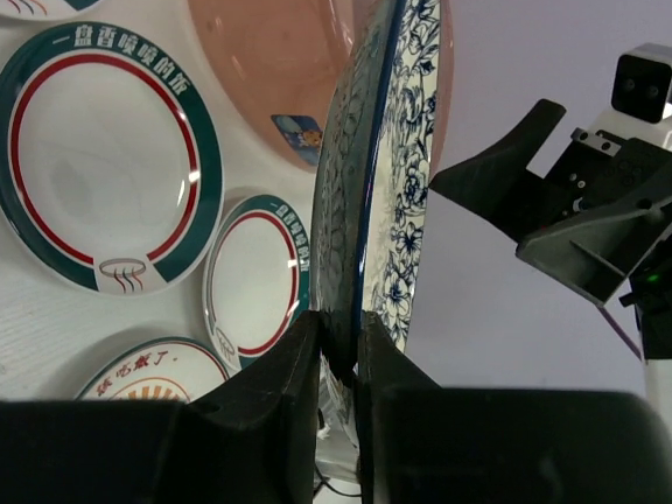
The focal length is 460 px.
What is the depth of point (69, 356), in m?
0.320
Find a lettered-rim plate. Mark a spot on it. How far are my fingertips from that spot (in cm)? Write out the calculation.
Where the fingertips would meet: at (340, 319), depth: about 14.9 cm
Lettered-rim plate: at (68, 46), depth: about 29.5 cm
Ahead = object depth - fingertip depth = 29.5 - 14.9 = 14.6 cm
Right of the fingertips: about -18.4 cm
Down from the fingertips: about -16.2 cm
Total distance = sqrt(ahead^2 + right^2 + down^2) = sqrt(14.6^2 + (-18.4)^2 + (-16.2)^2) = 28.5 cm
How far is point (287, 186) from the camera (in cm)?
56.9
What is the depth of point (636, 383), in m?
0.756
